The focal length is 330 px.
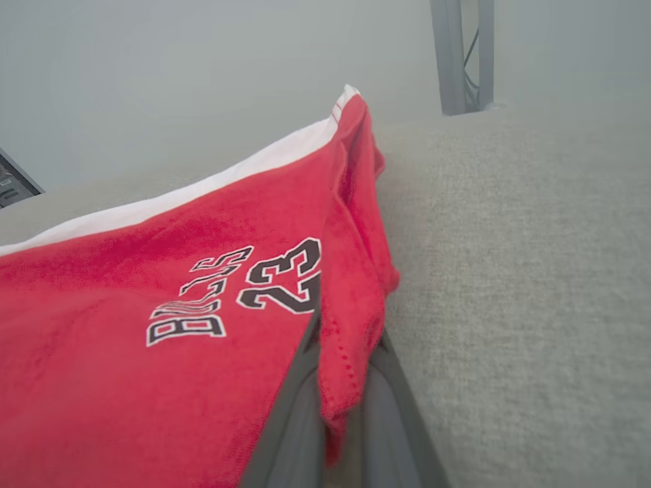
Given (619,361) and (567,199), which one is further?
(567,199)

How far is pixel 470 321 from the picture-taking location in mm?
99

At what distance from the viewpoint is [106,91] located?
0.639m

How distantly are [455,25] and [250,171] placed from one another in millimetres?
405

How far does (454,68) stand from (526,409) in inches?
19.50

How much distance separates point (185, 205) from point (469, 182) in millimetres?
134

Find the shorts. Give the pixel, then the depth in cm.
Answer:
(178, 325), 10.8 cm

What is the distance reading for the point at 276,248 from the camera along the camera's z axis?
13.9cm

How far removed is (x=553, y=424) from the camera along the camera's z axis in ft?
0.235

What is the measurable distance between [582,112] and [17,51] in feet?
2.852

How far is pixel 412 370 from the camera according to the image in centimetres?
9.3

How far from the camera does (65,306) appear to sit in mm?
137

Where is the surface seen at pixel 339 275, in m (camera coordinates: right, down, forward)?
(0.004, 0.009, 0.091)

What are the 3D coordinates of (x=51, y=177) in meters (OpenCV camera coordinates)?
(-0.687, -0.167, 0.868)

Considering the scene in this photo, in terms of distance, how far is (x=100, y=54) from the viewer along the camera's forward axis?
589 millimetres

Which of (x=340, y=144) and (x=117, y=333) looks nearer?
(x=117, y=333)

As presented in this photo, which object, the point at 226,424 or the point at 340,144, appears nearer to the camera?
the point at 226,424

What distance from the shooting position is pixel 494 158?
166mm
